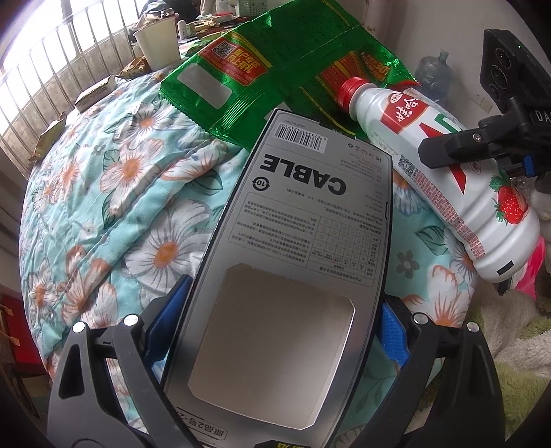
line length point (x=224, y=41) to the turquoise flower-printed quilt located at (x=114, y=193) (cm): 14.1
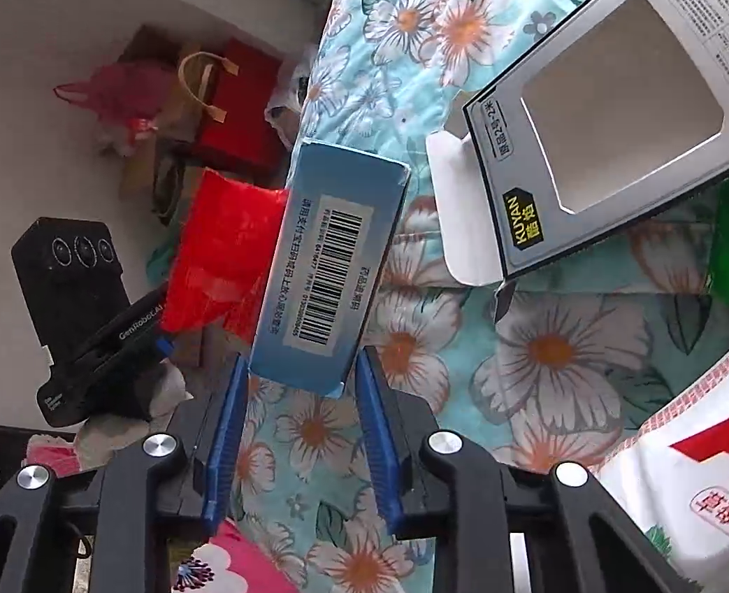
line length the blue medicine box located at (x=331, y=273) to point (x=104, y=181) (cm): 144.7
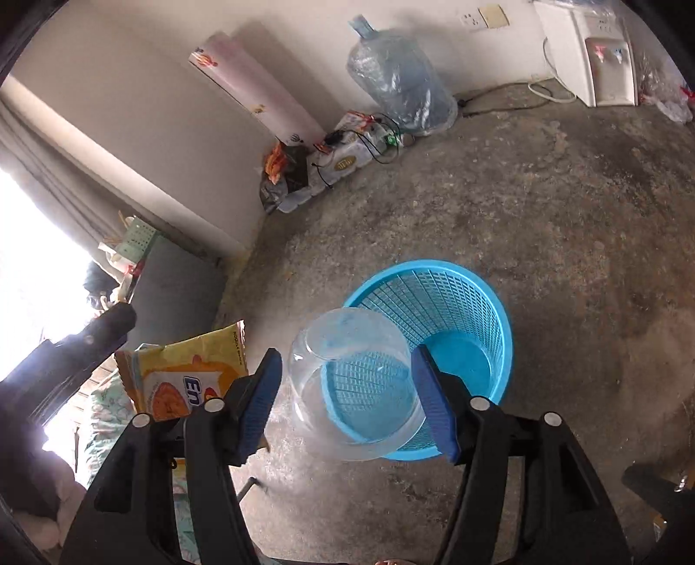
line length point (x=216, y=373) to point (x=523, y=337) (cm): 47.0
